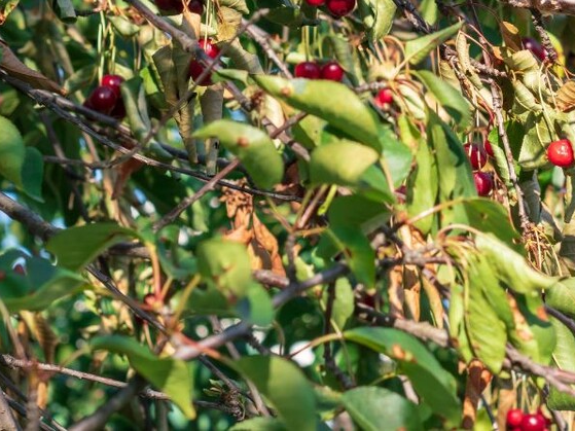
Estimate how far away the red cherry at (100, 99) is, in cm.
209.4
